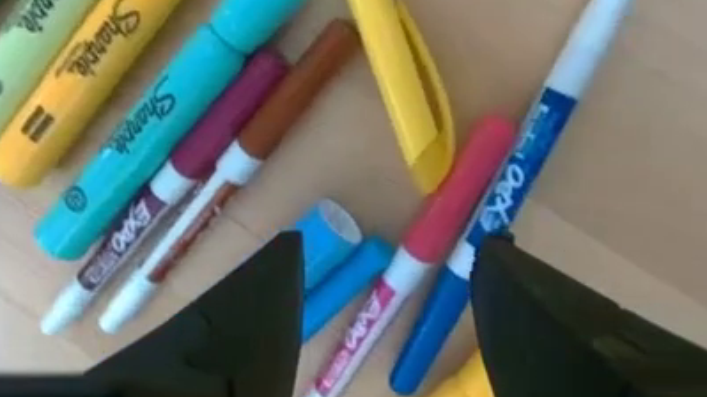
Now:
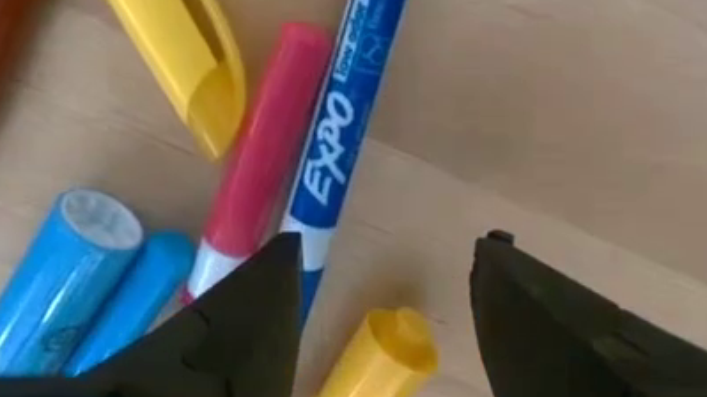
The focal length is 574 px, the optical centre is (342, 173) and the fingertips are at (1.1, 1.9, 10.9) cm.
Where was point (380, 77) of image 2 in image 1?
[545, 158]
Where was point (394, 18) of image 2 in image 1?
[562, 122]
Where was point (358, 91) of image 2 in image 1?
[531, 166]
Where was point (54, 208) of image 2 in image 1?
[313, 209]
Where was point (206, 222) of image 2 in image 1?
[405, 235]
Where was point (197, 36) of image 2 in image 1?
[429, 114]
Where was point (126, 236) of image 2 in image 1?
[351, 235]
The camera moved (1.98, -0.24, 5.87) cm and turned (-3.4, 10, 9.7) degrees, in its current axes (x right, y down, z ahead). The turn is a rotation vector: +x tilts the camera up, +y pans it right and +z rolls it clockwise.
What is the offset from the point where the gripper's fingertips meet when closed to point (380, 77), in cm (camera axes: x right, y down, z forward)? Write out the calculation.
Match in image 1: (545, 158)
Lens distortion: small
Corrected for the turn = (545, 158) rotated by (3.4, -10, -9.7) degrees = (431, 101)
Shift in x = 431 - 380 = 51 px
Pixels from centre = 431 - 342 = 89 px
Depth = (focal length × move right - pixels from centre × move ahead) / shift = (574 × 1.98 - 89 × 5.87) / 51 = (1136.52 - 522.43) / 51 = 614.09 / 51 = 12.0 cm
Right of the camera = (x - centre x) × depth / focal length = (380 - 342) × 12.0 / 574 = 0.8 cm
Down from the camera = (y - centre y) × depth / focal length = (77 - 173) × 12.0 / 574 = -2.0 cm
Offset = (right, down, depth) - fingertips = (0.8, -2.0, 12.0) - (1.1, 1.9, 10.9) = (-0.3, -3.9, 1.1) cm
Between the fingers? no
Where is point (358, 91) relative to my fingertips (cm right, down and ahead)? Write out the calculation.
Match in image 1: (531, 166)
Lens distortion: small
Corrected for the turn = (531, 166) rotated by (3.4, -10, -9.7) degrees = (419, 111)
Shift in x = 419 - 358 = 61 px
Pixels from centre = 419 - 342 = 77 px
Depth = (focal length × move right - pixels from centre × move ahead) / shift = (574 × 1.98 - 77 × 5.87) / 61 = (1136.52 - 451.99) / 61 = 684.53 / 61 = 11.2 cm
Right of the camera = (x - centre x) × depth / focal length = (358 - 342) × 11.2 / 574 = 0.3 cm
Down from the camera = (y - centre y) × depth / focal length = (91 - 173) × 11.2 / 574 = -1.6 cm
Offset = (right, down, depth) - fingertips = (0.3, -1.6, 11.2) - (1.1, 1.9, 10.9) = (-0.8, -3.5, 0.3) cm
Between the fingers? no
